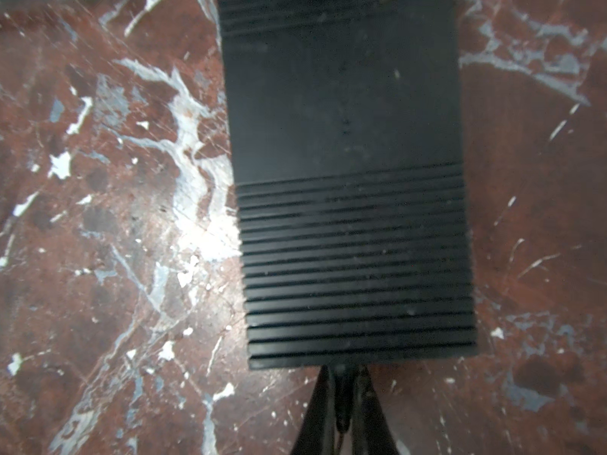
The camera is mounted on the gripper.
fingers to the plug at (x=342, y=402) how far Close to 1.3 cm.
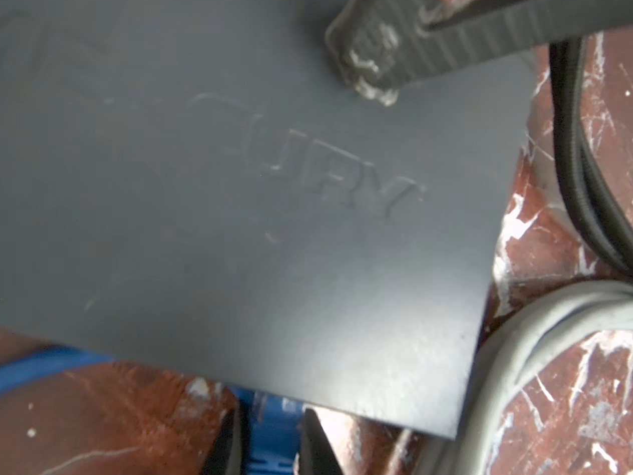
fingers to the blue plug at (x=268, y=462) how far Close to 1.2 cm.
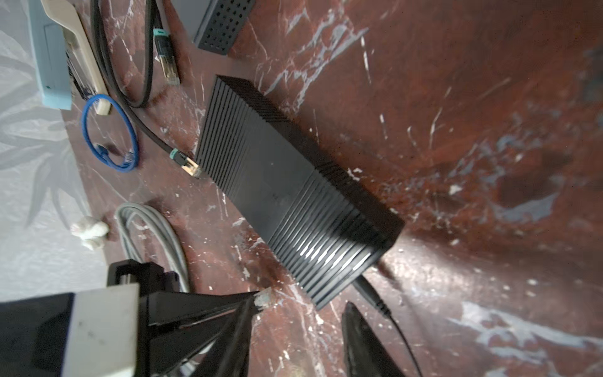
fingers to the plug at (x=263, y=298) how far Close to 8.7 cm.
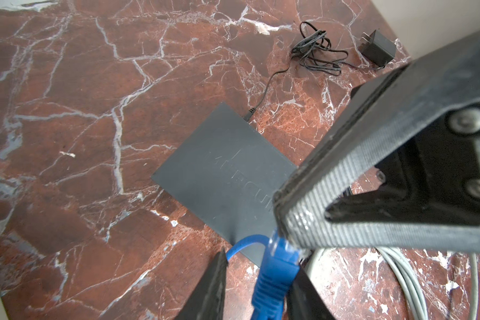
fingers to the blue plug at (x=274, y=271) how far Close to 2.4 cm.
